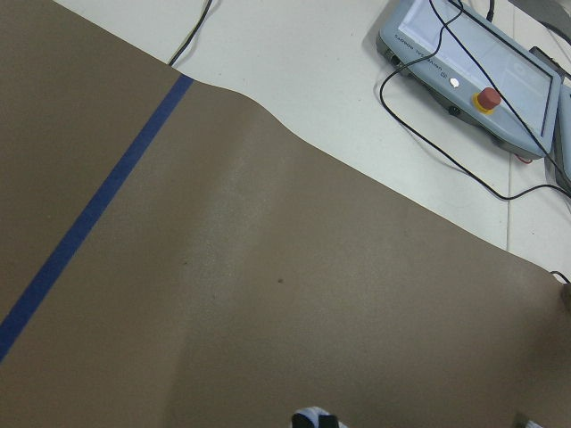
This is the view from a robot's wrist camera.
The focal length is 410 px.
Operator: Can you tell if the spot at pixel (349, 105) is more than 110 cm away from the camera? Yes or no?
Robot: no
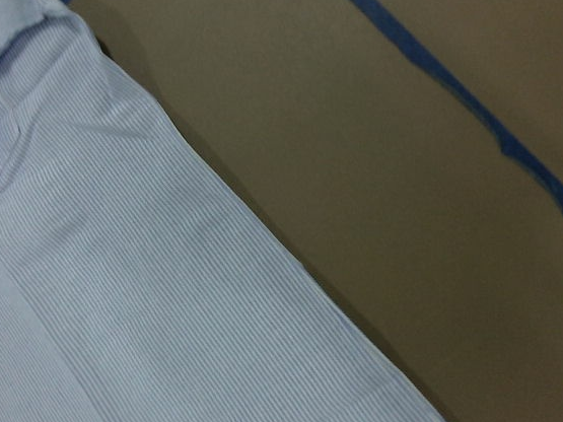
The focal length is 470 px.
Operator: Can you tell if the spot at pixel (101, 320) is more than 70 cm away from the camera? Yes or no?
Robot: no
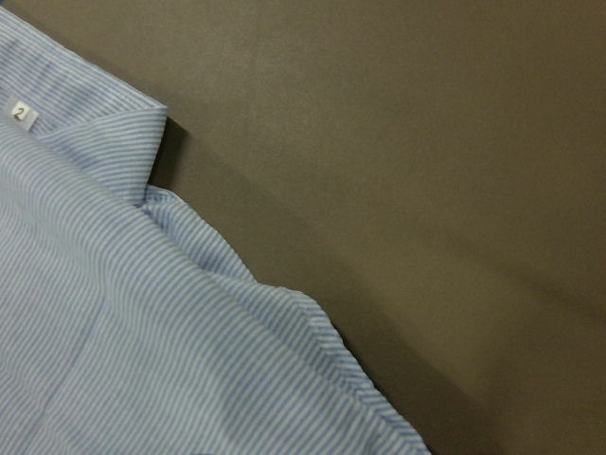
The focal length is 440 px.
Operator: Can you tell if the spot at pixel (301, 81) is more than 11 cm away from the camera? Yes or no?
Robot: yes
